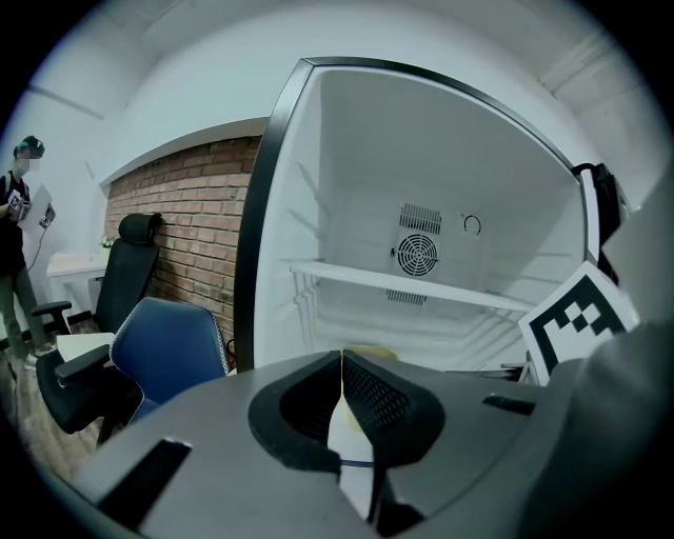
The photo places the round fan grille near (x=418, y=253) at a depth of 0.295 meters.
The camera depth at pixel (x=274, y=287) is 0.126 meters.
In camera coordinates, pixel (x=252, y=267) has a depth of 0.108 meters.
